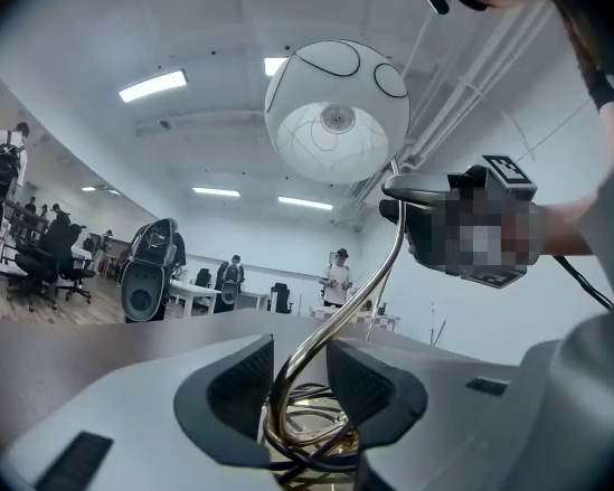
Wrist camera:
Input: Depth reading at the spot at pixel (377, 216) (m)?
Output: Somewhere near 4.20 m.
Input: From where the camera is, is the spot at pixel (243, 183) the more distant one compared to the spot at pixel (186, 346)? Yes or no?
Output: Yes.
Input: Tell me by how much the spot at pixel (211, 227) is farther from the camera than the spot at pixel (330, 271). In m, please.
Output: It's 1.76 m farther away.
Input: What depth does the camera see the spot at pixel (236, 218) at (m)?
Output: About 4.89 m from the camera.
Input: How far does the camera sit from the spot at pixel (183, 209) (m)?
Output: It's about 4.63 m away.
